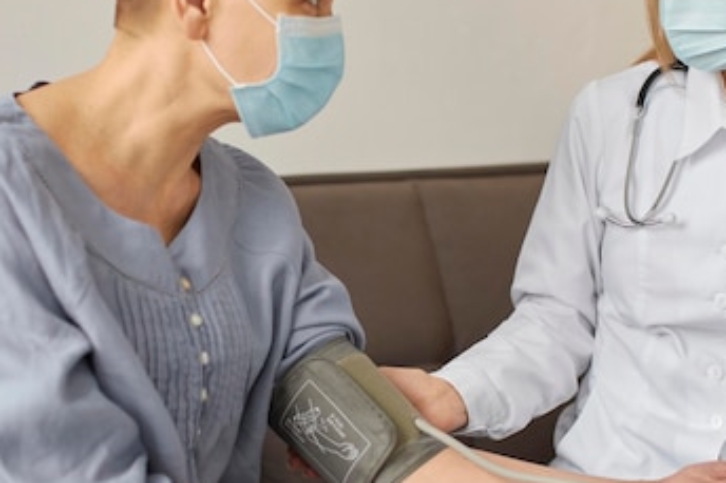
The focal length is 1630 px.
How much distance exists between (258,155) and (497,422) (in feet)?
2.79

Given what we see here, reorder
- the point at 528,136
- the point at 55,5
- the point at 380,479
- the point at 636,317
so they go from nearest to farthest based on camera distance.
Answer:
1. the point at 380,479
2. the point at 636,317
3. the point at 55,5
4. the point at 528,136

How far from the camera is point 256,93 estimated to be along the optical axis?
155 cm

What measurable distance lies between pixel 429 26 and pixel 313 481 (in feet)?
2.96

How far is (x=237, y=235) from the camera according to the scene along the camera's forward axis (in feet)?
5.47

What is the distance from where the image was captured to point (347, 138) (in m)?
2.67

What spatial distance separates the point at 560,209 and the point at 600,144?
0.32 feet

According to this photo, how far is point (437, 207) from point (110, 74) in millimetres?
1044

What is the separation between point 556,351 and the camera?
1966 mm

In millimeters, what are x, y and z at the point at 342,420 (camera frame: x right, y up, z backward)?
(-20, -181, -1640)

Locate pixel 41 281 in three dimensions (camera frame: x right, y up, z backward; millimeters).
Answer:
(-272, -34, -1381)

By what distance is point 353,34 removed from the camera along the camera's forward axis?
2677mm

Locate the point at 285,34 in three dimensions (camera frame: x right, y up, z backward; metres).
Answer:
(-0.07, 0.19, -1.53)

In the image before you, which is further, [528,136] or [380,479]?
[528,136]

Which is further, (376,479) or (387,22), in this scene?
(387,22)

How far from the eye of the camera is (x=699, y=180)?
1.95m

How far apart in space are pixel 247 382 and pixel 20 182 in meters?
0.36

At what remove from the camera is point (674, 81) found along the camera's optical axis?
79.8 inches

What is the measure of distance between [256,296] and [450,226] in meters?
0.87

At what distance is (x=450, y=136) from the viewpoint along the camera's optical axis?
278cm

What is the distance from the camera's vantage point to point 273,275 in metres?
1.66

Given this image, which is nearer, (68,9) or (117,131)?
(117,131)

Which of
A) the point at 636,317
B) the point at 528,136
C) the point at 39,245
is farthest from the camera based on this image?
the point at 528,136
